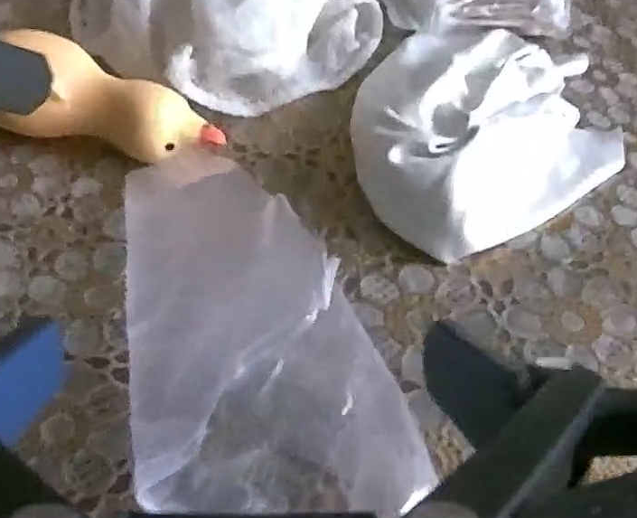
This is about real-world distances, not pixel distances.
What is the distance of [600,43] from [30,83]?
274 mm

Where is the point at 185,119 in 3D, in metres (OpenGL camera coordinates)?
(-0.046, 0.048, -0.227)

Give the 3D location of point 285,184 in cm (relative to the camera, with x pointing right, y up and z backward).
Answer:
(-1.2, 2.6, -23.6)

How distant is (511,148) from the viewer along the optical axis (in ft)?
0.724

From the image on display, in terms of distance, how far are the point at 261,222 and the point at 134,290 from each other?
0.047 metres

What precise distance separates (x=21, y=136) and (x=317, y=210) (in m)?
0.124

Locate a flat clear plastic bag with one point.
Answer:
[254,351]

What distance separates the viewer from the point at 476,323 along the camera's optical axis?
20.1 centimetres

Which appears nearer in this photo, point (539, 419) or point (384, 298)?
point (539, 419)

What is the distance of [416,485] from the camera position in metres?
0.163

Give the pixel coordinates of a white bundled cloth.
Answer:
[471,152]

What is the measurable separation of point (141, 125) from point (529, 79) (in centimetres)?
16.1

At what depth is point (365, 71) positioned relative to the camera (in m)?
0.282

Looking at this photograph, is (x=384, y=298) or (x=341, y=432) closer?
(x=341, y=432)

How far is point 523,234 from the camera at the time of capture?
0.739ft

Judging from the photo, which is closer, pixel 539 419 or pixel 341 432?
pixel 539 419

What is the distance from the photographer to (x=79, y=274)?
205 millimetres

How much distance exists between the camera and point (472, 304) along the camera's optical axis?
0.674 ft

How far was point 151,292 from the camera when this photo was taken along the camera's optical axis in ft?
0.656
